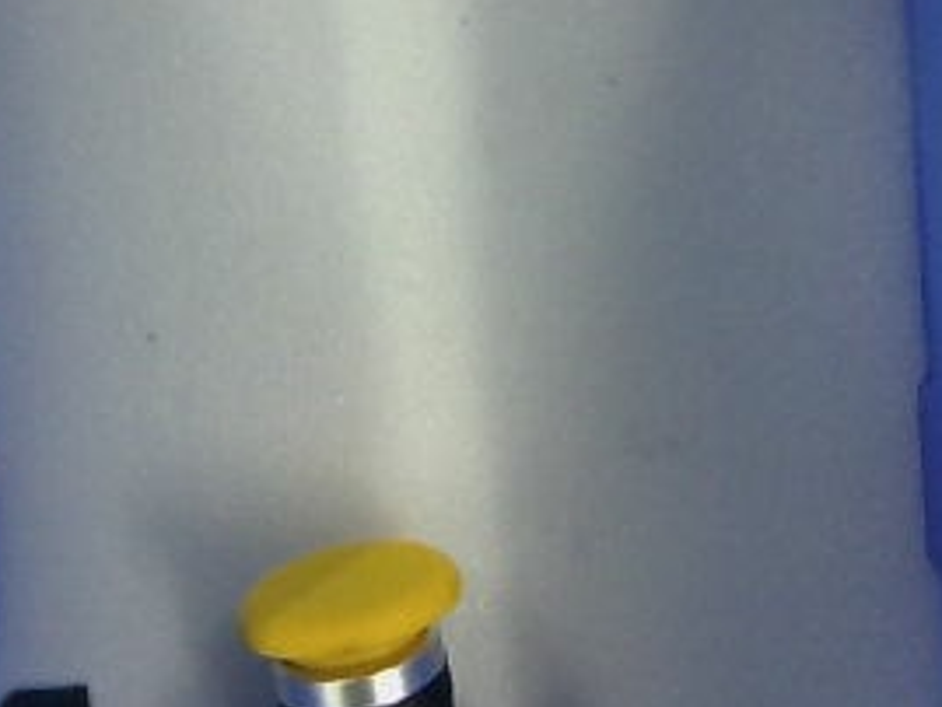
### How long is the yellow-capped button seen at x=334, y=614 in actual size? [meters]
roughly 0.037 m

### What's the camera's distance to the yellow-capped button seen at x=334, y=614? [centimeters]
roughly 27.1 cm

